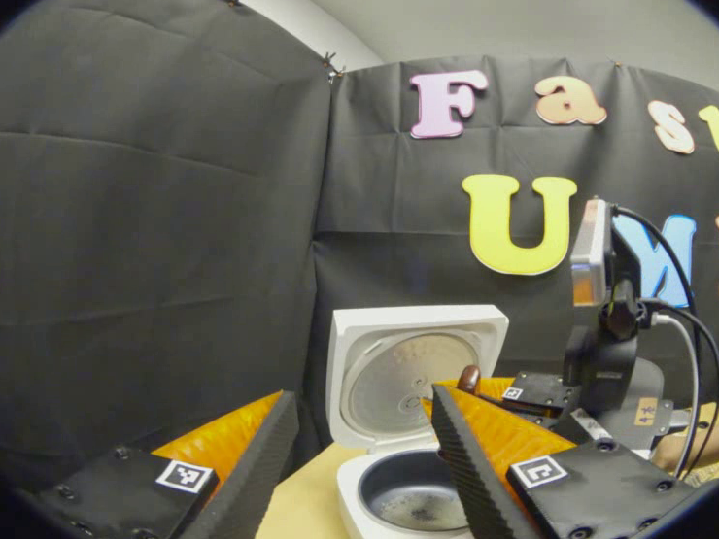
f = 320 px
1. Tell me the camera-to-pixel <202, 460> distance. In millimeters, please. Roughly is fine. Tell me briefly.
Somewhere near 75mm.
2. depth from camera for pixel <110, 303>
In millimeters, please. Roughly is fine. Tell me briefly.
Depth: 437mm.
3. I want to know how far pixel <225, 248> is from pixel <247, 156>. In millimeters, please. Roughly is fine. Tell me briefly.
Somewhere around 273mm.
